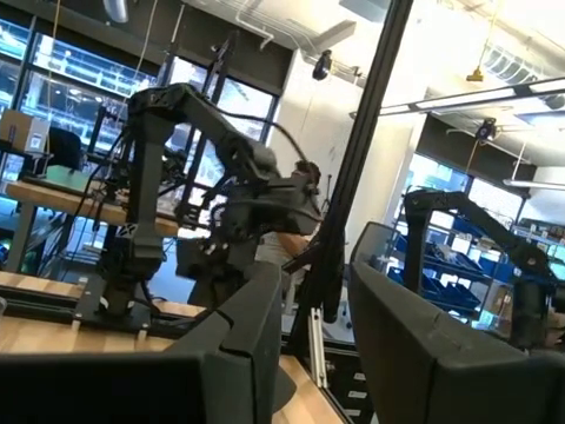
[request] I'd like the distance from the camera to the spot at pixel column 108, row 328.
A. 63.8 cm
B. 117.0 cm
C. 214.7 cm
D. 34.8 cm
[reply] A. 63.8 cm
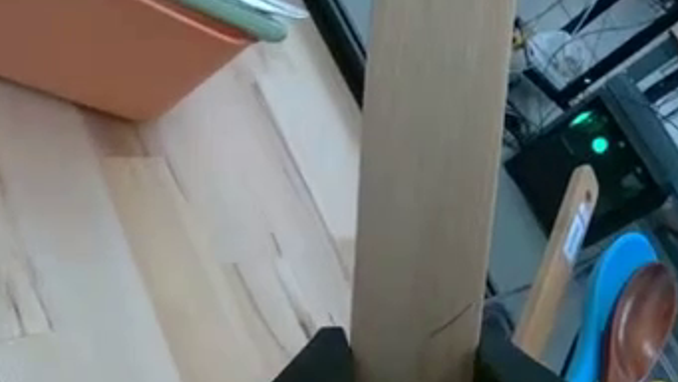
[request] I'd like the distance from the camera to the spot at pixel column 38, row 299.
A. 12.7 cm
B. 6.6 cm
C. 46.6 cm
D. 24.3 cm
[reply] D. 24.3 cm
